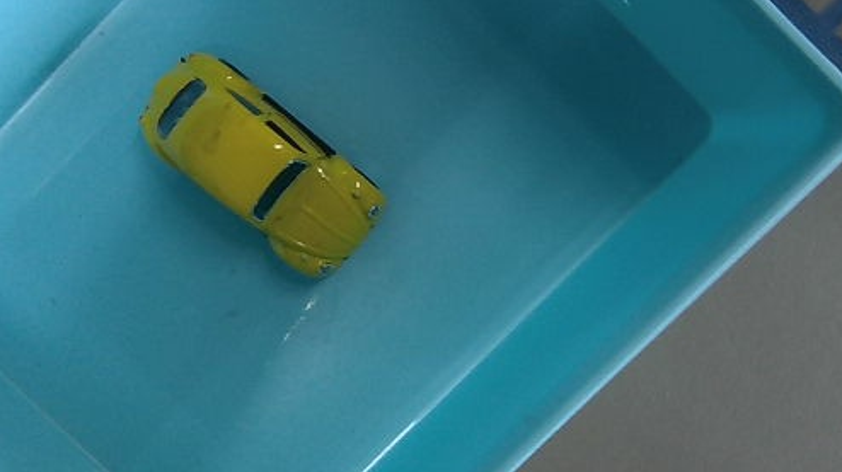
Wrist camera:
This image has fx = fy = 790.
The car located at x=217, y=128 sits 30.8 cm from the camera.
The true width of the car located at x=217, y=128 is 4.7 cm.
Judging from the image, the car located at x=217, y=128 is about 10.8 cm long.
